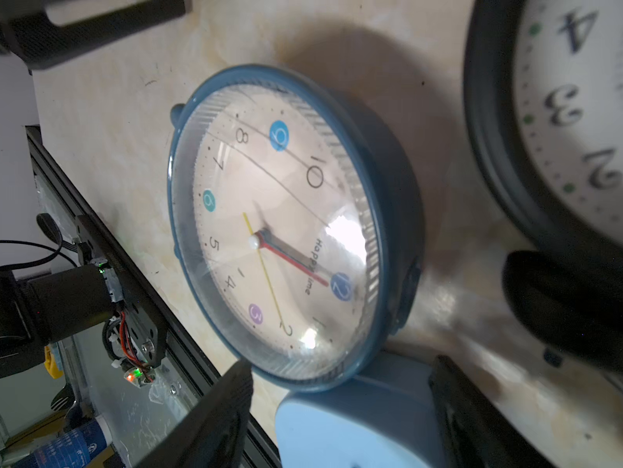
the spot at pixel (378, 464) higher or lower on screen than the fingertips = Lower.
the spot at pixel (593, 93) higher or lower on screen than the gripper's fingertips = Higher.
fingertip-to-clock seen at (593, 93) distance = 0.10 m.
